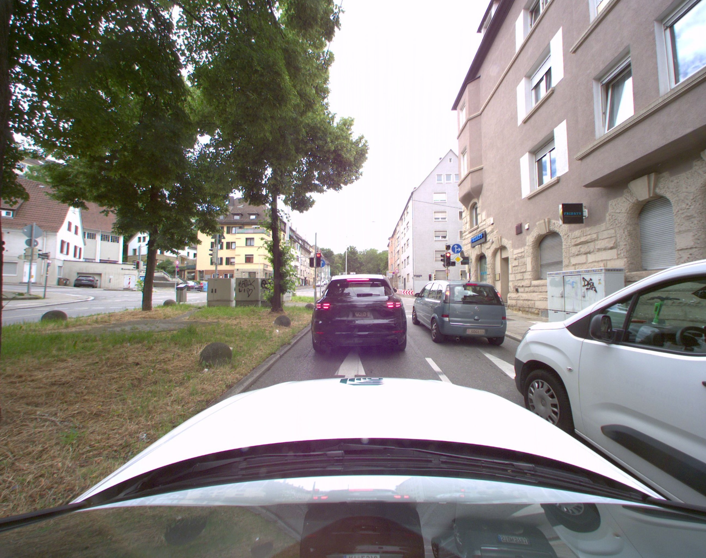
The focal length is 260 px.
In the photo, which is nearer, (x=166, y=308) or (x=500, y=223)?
(x=166, y=308)

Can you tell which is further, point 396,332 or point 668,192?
point 668,192

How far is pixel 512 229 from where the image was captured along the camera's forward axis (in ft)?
39.6

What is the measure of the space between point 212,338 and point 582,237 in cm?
1065

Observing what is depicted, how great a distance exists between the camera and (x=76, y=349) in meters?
4.17

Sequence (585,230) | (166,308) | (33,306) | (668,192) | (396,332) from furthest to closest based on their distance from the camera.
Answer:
(33,306) > (166,308) > (585,230) > (668,192) > (396,332)

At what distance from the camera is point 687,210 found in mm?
5494

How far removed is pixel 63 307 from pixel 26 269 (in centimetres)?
2826

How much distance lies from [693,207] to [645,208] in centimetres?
127

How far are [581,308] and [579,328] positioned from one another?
30cm

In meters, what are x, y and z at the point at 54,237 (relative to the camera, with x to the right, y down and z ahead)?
(-35.63, -4.67, 31.01)

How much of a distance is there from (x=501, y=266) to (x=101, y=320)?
52.5 ft

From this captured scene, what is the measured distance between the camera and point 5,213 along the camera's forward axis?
2405 mm

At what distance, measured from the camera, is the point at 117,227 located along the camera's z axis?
8710 millimetres

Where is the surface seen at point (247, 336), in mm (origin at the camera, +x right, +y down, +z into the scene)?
(-2649, 1390, 6356)

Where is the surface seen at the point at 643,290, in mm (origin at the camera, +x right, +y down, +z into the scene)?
(2040, 95, 1887)

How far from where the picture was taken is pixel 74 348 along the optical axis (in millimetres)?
4431

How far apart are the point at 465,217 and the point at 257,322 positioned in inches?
583

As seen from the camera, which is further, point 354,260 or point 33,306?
point 354,260

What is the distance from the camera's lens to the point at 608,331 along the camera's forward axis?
6.77 feet

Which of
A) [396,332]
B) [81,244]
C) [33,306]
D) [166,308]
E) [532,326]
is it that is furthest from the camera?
[81,244]

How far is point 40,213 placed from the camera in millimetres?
31691

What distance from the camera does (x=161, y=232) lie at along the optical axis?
8917mm
